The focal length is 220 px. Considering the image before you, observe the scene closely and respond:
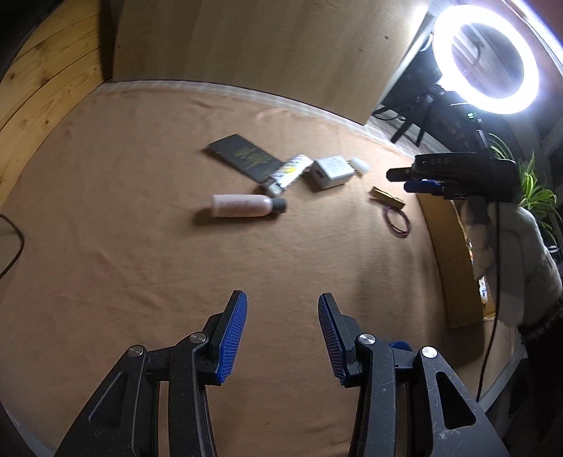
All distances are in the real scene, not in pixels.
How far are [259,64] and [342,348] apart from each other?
41.9 cm

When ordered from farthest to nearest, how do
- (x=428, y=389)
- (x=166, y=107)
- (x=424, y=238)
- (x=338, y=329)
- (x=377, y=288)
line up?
(x=424, y=238), (x=166, y=107), (x=377, y=288), (x=338, y=329), (x=428, y=389)

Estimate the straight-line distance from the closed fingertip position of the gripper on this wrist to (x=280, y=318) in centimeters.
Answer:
5.2

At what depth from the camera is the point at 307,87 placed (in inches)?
13.04

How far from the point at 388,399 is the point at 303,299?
142mm

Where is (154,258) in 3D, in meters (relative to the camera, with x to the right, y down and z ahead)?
(-0.108, 0.015, 0.160)

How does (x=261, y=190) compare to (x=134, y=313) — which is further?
(x=261, y=190)

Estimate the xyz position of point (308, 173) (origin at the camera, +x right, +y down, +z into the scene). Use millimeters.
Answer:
(33, -83, 260)

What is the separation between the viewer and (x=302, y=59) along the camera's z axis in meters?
0.284

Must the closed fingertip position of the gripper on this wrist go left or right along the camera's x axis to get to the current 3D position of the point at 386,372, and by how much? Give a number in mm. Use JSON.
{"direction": "right", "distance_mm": 35}

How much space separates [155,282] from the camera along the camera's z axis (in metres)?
0.152

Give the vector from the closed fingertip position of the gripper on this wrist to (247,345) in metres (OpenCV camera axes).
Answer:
(-0.028, 0.048, 0.024)

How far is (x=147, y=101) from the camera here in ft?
0.784

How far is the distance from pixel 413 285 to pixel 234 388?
234 mm

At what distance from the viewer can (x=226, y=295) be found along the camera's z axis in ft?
0.548

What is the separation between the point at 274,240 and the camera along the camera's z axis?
0.204 m

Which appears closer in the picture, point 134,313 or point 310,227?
point 134,313

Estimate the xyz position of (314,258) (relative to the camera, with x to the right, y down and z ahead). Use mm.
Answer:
(31, 18, 208)

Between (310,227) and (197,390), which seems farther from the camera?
(310,227)

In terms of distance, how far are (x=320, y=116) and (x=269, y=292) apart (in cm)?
33.2

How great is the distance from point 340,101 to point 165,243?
39.5cm

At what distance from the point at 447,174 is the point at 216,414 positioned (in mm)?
307

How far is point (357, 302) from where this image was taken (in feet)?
0.661

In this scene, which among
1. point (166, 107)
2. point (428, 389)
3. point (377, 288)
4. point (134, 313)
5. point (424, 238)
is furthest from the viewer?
point (424, 238)

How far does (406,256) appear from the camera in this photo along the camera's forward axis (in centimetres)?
25.4

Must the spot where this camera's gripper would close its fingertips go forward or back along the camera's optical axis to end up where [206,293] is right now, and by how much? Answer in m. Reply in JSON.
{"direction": "forward", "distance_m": 0.032}

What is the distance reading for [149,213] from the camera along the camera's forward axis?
0.174 meters
